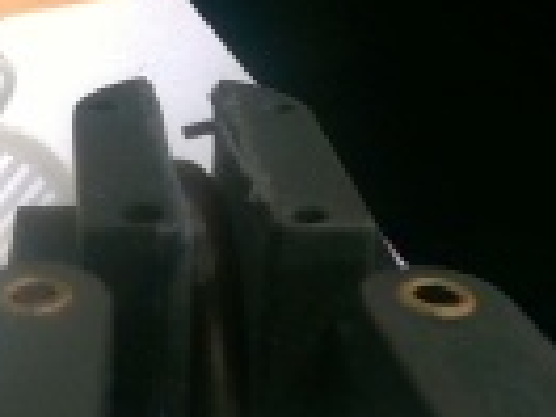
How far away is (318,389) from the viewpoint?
0.293ft

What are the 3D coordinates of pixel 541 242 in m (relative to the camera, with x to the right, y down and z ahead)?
(0.336, 0.046, 1.267)

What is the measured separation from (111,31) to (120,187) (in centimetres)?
54.2

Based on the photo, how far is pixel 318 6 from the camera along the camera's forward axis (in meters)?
1.304

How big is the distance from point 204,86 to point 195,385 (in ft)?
1.849

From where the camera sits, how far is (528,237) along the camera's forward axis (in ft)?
4.176

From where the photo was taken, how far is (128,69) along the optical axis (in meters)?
0.598

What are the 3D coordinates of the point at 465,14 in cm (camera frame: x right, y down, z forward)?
(23.1, -24.6, 123.3)

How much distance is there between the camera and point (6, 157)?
350mm

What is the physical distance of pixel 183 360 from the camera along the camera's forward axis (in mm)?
89

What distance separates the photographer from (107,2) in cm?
63.2

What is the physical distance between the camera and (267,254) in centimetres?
8.6

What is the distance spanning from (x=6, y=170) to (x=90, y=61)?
234 millimetres

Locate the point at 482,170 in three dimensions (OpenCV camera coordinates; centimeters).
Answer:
(26.2, -4.9, 127.5)

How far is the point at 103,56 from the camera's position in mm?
586

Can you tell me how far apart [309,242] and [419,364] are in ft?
0.059

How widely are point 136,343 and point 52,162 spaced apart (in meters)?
0.276
